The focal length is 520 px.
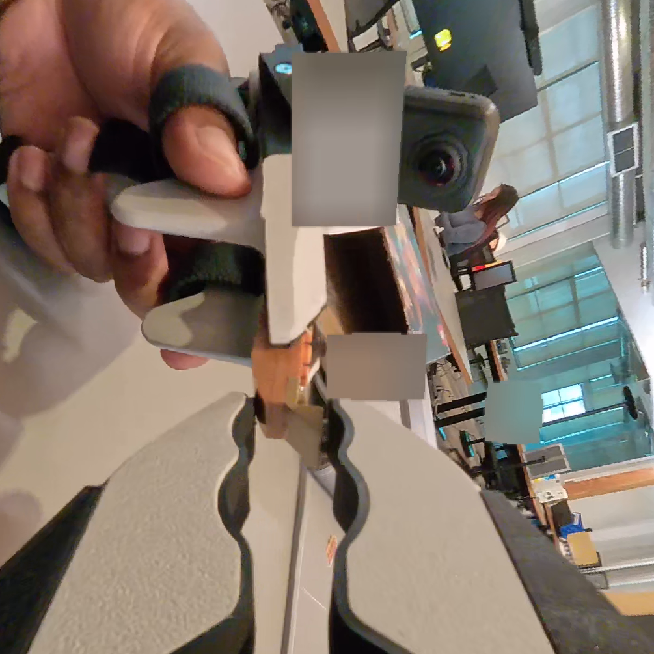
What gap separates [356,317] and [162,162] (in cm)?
44.3

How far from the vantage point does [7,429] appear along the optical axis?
0.596 ft

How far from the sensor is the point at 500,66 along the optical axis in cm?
521.3

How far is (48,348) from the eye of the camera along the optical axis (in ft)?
0.71

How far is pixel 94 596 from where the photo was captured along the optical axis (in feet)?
0.21

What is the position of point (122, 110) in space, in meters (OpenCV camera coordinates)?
(-0.076, -0.074, 0.208)

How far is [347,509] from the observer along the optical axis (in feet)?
0.32

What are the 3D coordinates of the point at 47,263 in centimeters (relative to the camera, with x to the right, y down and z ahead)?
(-12.6, -2.4, 23.6)

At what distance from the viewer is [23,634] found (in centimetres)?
5.8

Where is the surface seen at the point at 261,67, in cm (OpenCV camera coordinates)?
(-2.4, -8.0, 19.4)

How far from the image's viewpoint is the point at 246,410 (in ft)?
0.38

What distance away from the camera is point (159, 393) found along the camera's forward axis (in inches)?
10.60

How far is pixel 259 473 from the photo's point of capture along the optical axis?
33.1 cm
